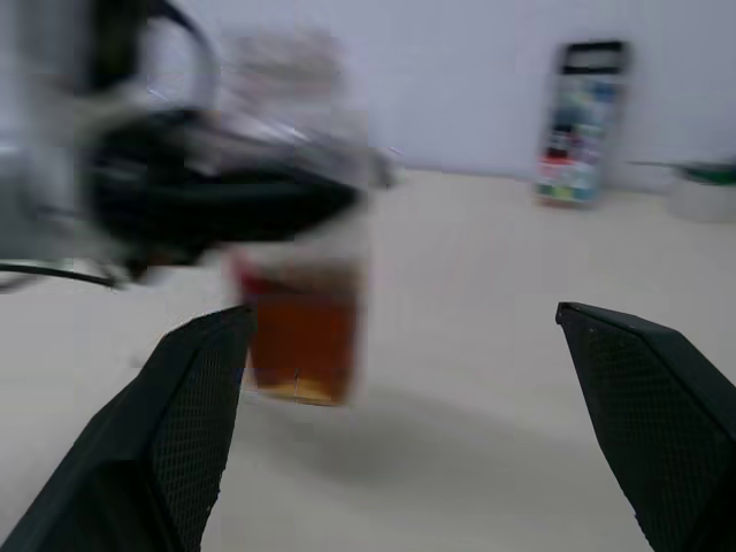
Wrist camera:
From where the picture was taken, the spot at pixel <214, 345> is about 0.08m away.
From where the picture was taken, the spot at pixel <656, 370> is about 0.07m away.
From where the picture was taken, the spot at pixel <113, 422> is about 0.06m away.
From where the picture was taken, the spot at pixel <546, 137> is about 0.55m away.
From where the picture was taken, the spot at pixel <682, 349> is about 0.07m away.
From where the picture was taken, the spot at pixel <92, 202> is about 0.17m away.
